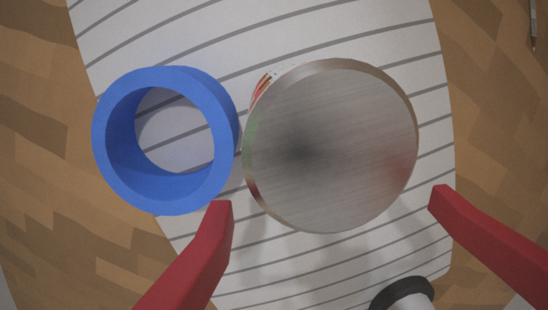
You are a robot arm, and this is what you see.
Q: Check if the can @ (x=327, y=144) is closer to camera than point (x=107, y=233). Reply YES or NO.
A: YES.
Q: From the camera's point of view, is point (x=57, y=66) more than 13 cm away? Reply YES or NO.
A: YES.
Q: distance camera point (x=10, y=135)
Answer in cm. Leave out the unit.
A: 18.8
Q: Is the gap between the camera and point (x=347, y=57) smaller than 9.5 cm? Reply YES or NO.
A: NO.
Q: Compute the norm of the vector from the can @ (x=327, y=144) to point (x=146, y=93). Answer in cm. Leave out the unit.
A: 15.7
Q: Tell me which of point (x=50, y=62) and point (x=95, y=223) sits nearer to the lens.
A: point (x=50, y=62)
